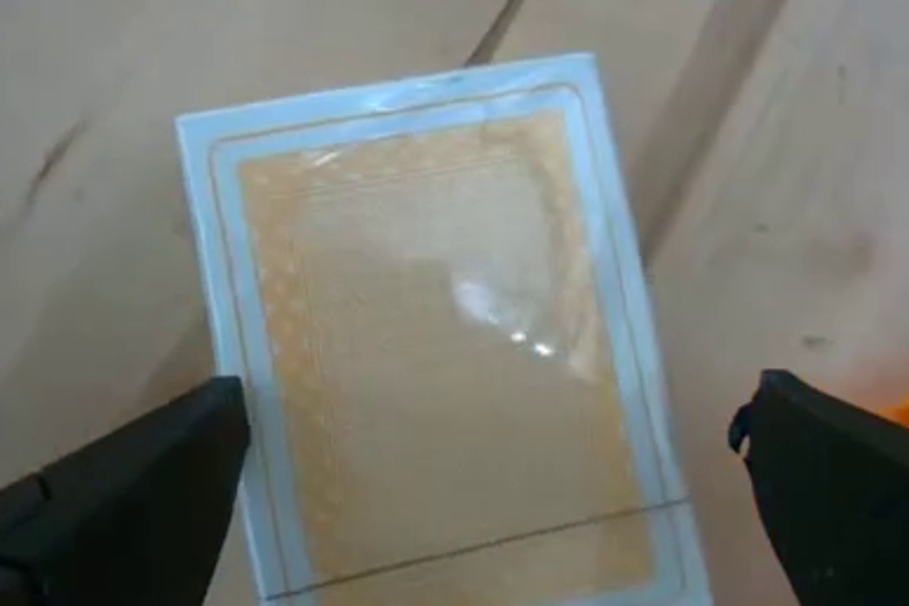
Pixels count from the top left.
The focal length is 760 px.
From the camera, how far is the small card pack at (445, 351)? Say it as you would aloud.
four inches
